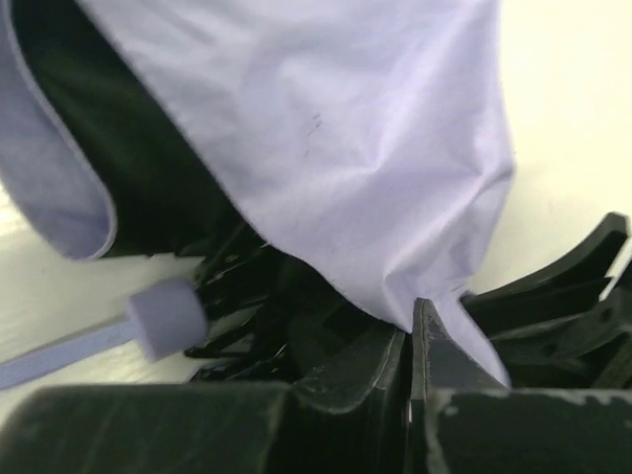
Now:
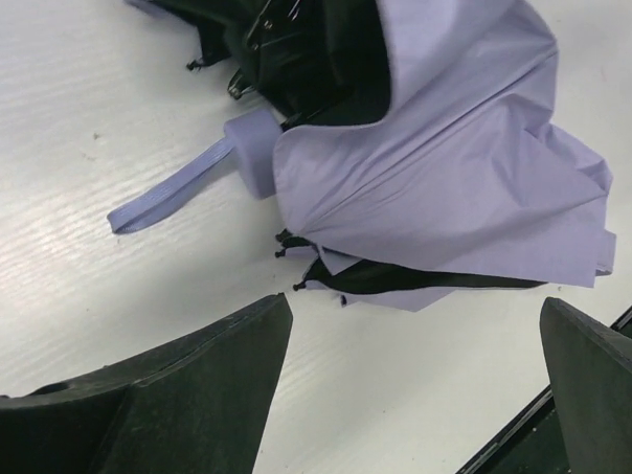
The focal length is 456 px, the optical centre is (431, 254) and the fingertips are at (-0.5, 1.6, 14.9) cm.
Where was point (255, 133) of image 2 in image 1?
[161, 306]
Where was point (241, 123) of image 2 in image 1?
[144, 297]
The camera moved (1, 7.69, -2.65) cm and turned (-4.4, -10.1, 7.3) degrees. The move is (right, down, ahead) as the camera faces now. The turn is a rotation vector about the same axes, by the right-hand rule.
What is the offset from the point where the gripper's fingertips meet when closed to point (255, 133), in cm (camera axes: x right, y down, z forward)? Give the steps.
In image 1: (161, 306)
Lens distortion: small
Without the rotation = (161, 306) rotated by (4.4, 10.1, -7.3) degrees = (267, 294)
Disparity in y = 294 - 133 = 161 px
Pixels from centre = 294 - 254 = 40 px
Depth = (focal length × move down - pixels from centre × move ahead) / disparity = (456 × 7.69 - 40 × (-2.65)) / 161 = (3506.64 - (-106)) / 161 = 3612.64 / 161 = 22.4 cm
Right of the camera = (x - centre x) × depth / focal length = (255 - 431) × 22.4 / 456 = -8.6 cm
Down from the camera = (y - centre y) × depth / focal length = (133 - 254) × 22.4 / 456 = -5.9 cm
From the fingertips = (right, down, depth) - fingertips = (-8.6, -5.9, 22.4) - (-0.5, 1.6, 14.9) = (-8.1, -7.5, 7.5) cm
If I closed now, would that point be between the fingertips? no
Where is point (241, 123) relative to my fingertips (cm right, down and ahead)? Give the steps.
In image 1: (144, 297)
Lens distortion: small
Without the rotation = (144, 297) rotated by (4.4, 10.1, -7.3) degrees = (252, 288)
Disparity in y = 288 - 123 = 165 px
Pixels from centre = 288 - 254 = 34 px
Depth = (focal length × move down - pixels from centre × move ahead) / disparity = (456 × 7.69 - 34 × (-2.65)) / 165 = (3506.64 - (-90.1)) / 165 = 3596.74 / 165 = 21.8 cm
Right of the camera = (x - centre x) × depth / focal length = (241 - 431) × 21.8 / 456 = -9.1 cm
Down from the camera = (y - centre y) × depth / focal length = (123 - 254) × 21.8 / 456 = -6.3 cm
From the fingertips = (right, down, depth) - fingertips = (-9.1, -6.3, 21.8) - (-0.5, 1.6, 14.9) = (-8.6, -7.9, 6.9) cm
If I closed now, would that point be between the fingertips? no
